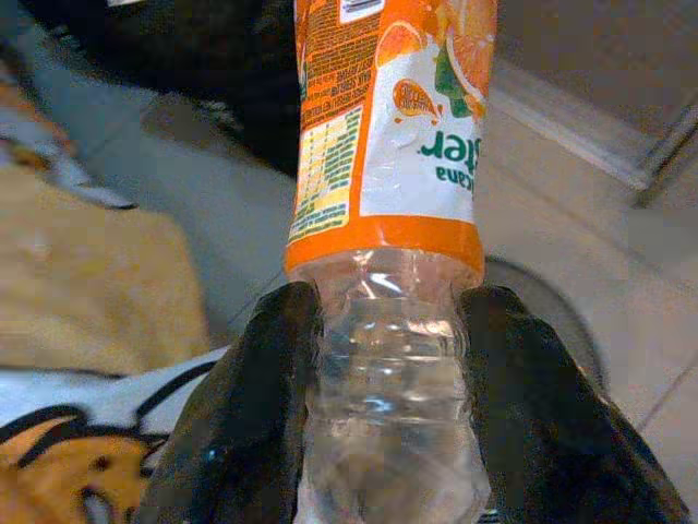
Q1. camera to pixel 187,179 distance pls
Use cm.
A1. Looks like 89.1 centimeters.

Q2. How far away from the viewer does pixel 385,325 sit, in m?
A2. It's 0.102 meters away.

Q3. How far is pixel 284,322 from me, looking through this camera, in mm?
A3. Around 83 millimeters.

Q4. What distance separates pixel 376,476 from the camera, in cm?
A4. The depth is 9.3 centimeters.

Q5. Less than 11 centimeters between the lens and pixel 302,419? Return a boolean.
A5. true

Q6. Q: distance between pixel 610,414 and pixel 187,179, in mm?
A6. Somewhere around 927 millimeters.

